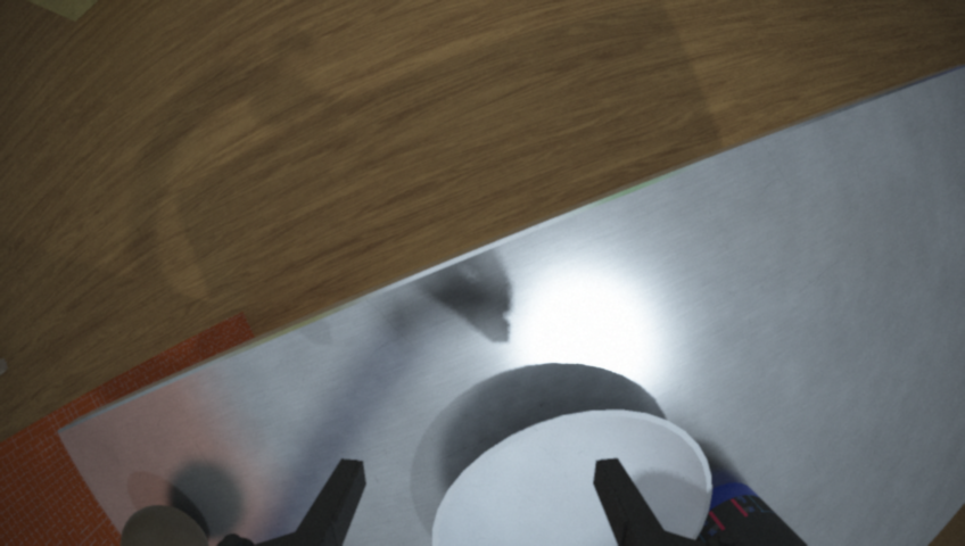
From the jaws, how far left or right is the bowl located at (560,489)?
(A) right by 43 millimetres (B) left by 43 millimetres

A

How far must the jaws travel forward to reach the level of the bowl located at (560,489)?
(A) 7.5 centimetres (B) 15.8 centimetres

A

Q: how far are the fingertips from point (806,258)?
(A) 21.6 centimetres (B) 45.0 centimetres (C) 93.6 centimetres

A

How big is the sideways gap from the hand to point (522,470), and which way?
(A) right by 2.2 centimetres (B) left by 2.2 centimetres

A

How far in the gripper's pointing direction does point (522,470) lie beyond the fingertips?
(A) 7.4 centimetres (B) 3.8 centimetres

A

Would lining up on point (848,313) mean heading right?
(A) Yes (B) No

A

